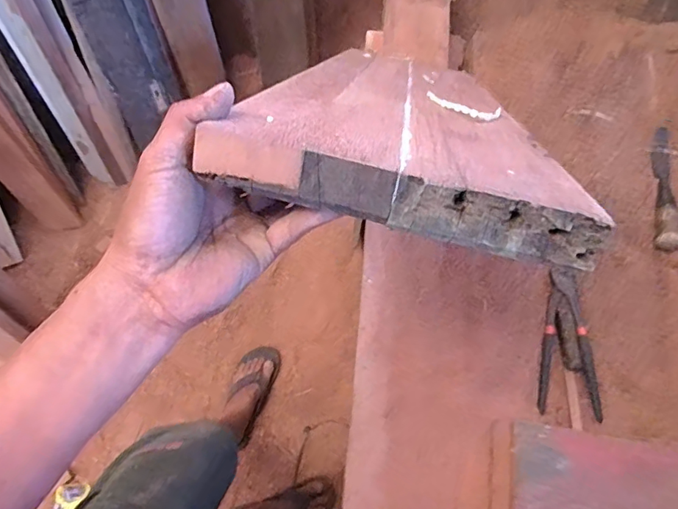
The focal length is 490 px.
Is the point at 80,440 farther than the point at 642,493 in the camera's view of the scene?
No

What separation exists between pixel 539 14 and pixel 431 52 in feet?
1.130

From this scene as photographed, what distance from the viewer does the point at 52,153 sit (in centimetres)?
150.7

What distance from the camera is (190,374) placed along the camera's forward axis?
1472mm

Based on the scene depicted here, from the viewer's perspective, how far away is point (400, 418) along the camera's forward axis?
0.718 meters

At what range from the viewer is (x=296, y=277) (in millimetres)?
1525

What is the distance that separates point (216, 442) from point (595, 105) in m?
0.879

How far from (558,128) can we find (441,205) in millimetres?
737

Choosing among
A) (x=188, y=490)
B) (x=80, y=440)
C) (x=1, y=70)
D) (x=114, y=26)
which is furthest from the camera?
(x=1, y=70)

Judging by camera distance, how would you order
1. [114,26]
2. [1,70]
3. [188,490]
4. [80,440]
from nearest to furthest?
[80,440]
[188,490]
[114,26]
[1,70]

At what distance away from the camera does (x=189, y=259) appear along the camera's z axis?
264mm

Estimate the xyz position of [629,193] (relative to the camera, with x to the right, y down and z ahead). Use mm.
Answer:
(493, -104, 841)

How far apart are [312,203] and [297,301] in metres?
1.263

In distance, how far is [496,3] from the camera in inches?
46.26

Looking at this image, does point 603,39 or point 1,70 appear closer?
point 603,39

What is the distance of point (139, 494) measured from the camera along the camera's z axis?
0.623m

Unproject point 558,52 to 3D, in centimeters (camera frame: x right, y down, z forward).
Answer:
(45.9, -42.4, 101.7)

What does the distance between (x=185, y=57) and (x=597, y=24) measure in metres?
1.038

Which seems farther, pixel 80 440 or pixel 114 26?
pixel 114 26

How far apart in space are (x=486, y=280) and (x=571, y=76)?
480 millimetres

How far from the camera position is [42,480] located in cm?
28.8

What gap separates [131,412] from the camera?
1401 millimetres

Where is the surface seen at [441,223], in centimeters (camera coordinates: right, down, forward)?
(5.3, -1.6, 25.7)
